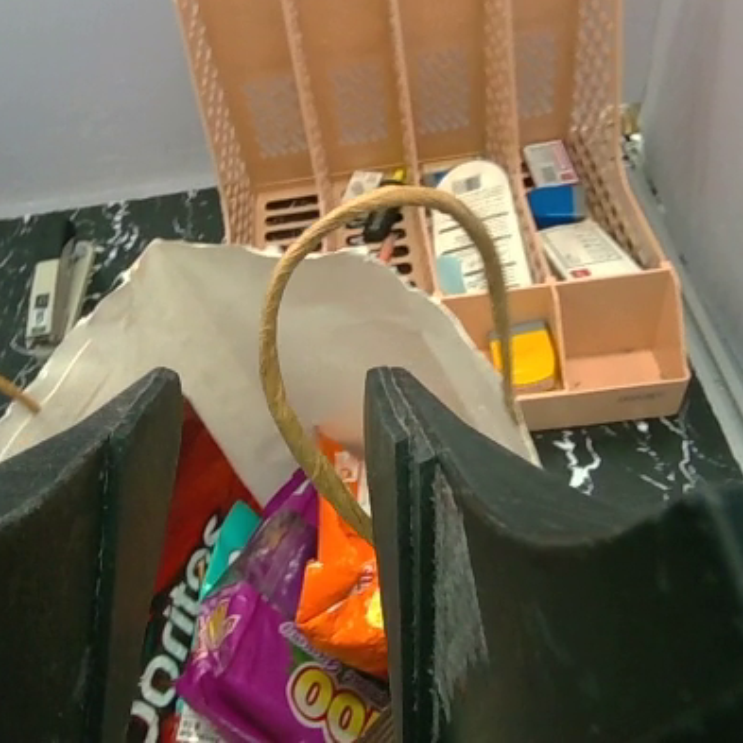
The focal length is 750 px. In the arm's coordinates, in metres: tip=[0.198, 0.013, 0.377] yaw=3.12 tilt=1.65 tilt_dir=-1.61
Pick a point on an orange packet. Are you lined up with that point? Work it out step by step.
Orange packet: at (339, 615)
Going straight down, the gripper lands at: (391, 712)
Gap right in the image ≈ -0.015 m
Gap up in the image ≈ 0.025 m
Image right, in the arm's axes = (cos(yaw), sin(yaw)) = (cos(3.12), sin(3.12)) = (-1.000, 0.022)
Image up, in the arm's axes = (-sin(yaw), cos(yaw)) = (-0.022, -1.000)
Move = gap right × image right + gap up × image up = -0.015 × (-1.000, 0.022) + 0.025 × (-0.022, -1.000) = (0.014, -0.025) m
New position = tip + move = (0.198, 0.013) + (0.014, -0.025) = (0.212, -0.012) m
Distance to move = √(0.014² + (-0.025)²) = 0.029 m
Lined up (within 0.02 m)? 0.029 ≥ 0.02, so no
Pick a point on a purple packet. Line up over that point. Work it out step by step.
Purple packet: at (256, 677)
Going straight down, the gripper lands at: (391, 712)
Gap right in the image ≈ -0.053 m
Gap up in the image ≈ 0.009 m
Image right, in the arm's axes = (cos(yaw), sin(yaw)) = (cos(3.12), sin(3.12)) = (-1.000, 0.022)
Image up, in the arm's axes = (-sin(yaw), cos(yaw)) = (-0.022, -1.000)
Move = gap right × image right + gap up × image up = -0.053 × (-1.000, 0.022) + 0.009 × (-0.022, -1.000) = (0.053, -0.010) m
New position = tip + move = (0.198, 0.013) + (0.053, -0.010) = (0.251, 0.003) m
Distance to move = √(0.053² + (-0.010)²) = 0.054 m
Already lined up (within 0.02 m)? 0.054 ≥ 0.02, so no
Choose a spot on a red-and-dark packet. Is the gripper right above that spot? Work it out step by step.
Red-and-dark packet: at (195, 534)
Going straight down, the gripper lands at: (391, 712)
Gap right in the image ≈ -0.108 m
Gap up in the image ≈ 0.112 m
Image right, in the arm's axes = (cos(yaw), sin(yaw)) = (cos(3.12), sin(3.12)) = (-1.000, 0.022)
Image up, in the arm's axes = (-sin(yaw), cos(yaw)) = (-0.022, -1.000)
Move = gap right × image right + gap up × image up = -0.108 × (-1.000, 0.022) + 0.112 × (-0.022, -1.000) = (0.106, -0.114) m
New position = tip + move = (0.198, 0.013) + (0.106, -0.114) = (0.304, -0.101) m
Distance to move = √(0.106² + (-0.114)²) = 0.156 m
Lined up (within 0.02 m)? 0.156 ≥ 0.02, so no
